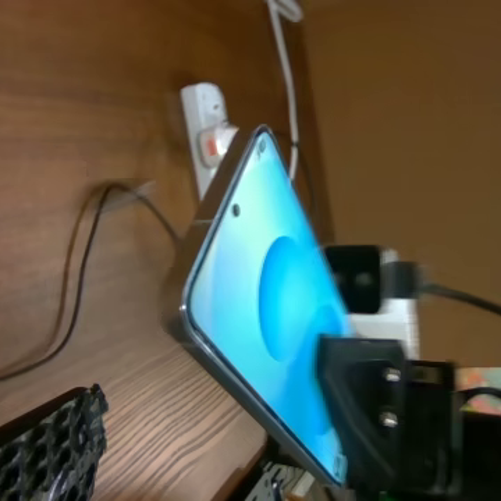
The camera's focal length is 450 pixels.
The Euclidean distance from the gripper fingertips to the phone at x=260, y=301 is 2in.
